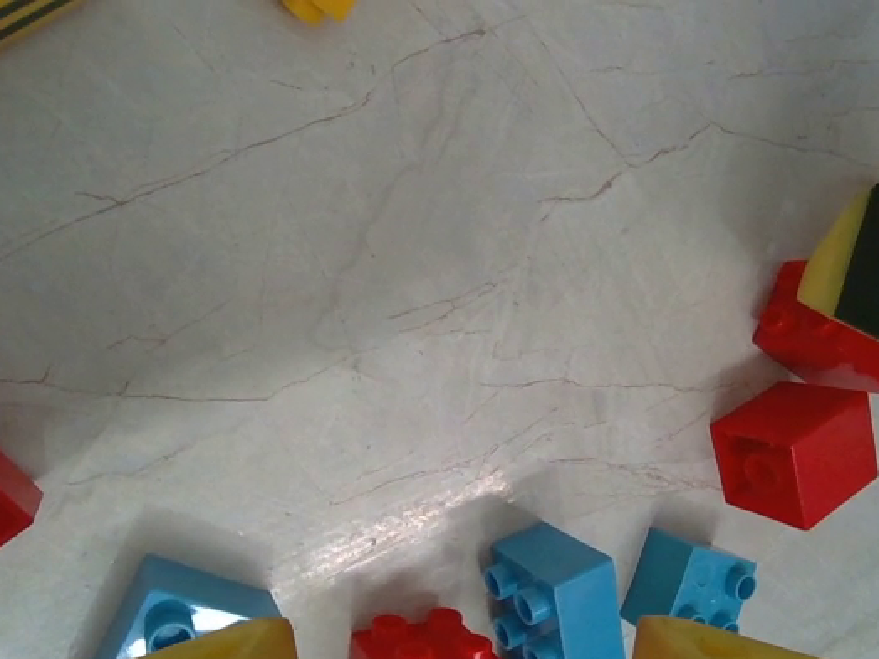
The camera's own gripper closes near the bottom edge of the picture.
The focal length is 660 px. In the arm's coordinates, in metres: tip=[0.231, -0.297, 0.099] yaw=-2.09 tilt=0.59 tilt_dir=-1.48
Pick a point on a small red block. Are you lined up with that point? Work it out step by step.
Small red block: pixel (794, 451)
Spot straight below the gripper: (304, 513)
Error right in the image: about 0.139 m
Error up in the image: about 0.007 m
Image right, in the arm's axes = (cos(yaw), sin(yaw)) = (cos(-2.09), sin(-2.09)) = (-0.496, -0.868)
Image up, in the arm's axes = (-sin(yaw), cos(yaw)) = (0.868, -0.496)
Move = error right * image right + error up * image up = 0.139 * (-0.496, -0.868) + 0.007 * (0.868, -0.496) = (-0.063, -0.124) m
Target = tip + move = (0.231, -0.297) + (-0.063, -0.124) = (0.168, -0.421) m
Length of the move = sqrt((-0.063)^2 + (-0.124)^2) = 0.139 m
Lined up (within 0.02 m)? 0.139 >= 0.02, so no
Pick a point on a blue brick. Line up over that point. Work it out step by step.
Blue brick: pixel (681, 579)
Spot straight below the gripper: (304, 513)
Error right in the image: about 0.110 m
Error up in the image: about -0.033 m
Image right, in the arm's axes = (cos(yaw), sin(yaw)) = (cos(-2.09), sin(-2.09)) = (-0.496, -0.868)
Image up, in the arm's axes = (-sin(yaw), cos(yaw)) = (0.868, -0.496)
Move = error right * image right + error up * image up = 0.110 * (-0.496, -0.868) + (-0.033) * (0.868, -0.496) = (-0.083, -0.079) m
Target = tip + move = (0.231, -0.297) + (-0.083, -0.079) = (0.148, -0.376) m
Length of the move = sqrt((-0.083)^2 + (-0.079)^2) = 0.115 m
Lined up before the move (within 0.02 m)? 0.115 >= 0.02, so no
